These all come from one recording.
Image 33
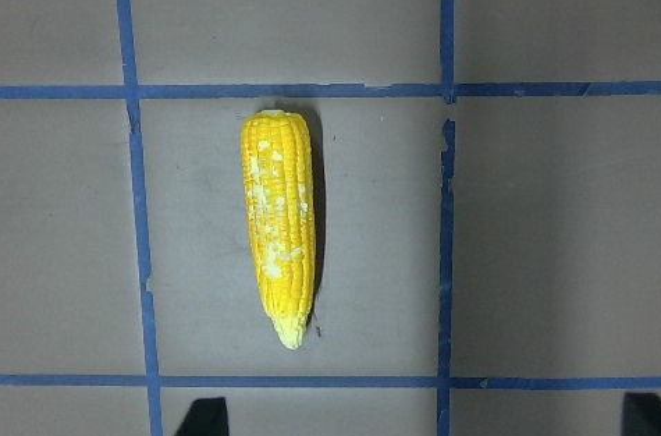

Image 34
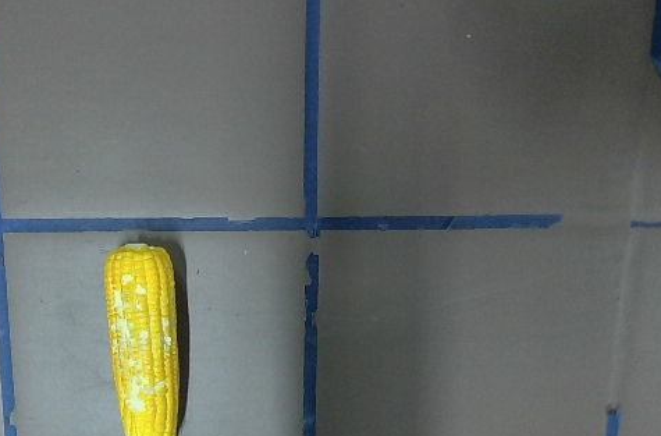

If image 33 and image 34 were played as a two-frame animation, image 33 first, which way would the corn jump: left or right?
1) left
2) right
1
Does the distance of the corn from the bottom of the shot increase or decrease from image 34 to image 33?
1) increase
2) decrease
1
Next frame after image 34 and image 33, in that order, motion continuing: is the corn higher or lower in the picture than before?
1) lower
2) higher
2
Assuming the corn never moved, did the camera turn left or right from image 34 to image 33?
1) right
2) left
2
